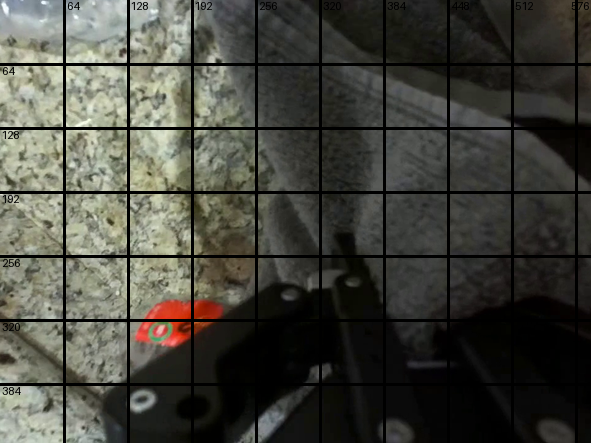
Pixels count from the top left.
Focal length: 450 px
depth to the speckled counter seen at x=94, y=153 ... 30.8 cm
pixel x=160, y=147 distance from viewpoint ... 29.2 cm
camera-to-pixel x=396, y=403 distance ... 7.5 cm
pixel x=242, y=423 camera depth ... 10.0 cm
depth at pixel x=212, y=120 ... 27.5 cm
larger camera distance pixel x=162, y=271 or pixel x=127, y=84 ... pixel x=162, y=271
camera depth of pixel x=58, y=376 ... 28.7 cm
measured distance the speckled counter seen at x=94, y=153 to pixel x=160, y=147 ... 5.3 cm
